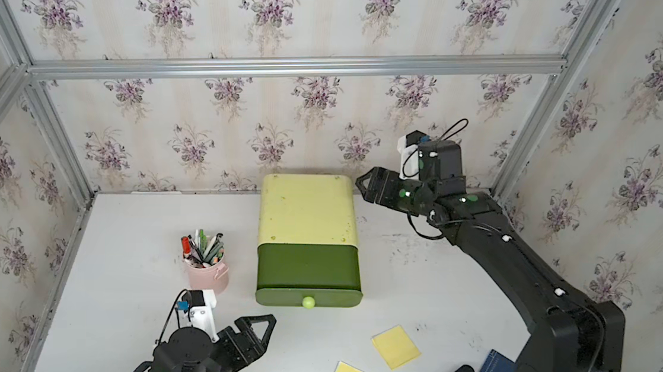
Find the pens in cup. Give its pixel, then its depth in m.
(198, 249), 0.984 m
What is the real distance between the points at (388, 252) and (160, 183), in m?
0.66
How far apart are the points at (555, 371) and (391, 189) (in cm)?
39.8
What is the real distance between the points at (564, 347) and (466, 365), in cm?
41.2
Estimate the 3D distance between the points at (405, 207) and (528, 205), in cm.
61.5
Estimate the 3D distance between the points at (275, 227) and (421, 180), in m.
0.30
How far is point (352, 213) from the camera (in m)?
0.90
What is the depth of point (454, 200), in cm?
64.3
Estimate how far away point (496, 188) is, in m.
1.26
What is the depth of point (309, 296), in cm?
80.4
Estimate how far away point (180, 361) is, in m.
0.54
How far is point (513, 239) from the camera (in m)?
0.57
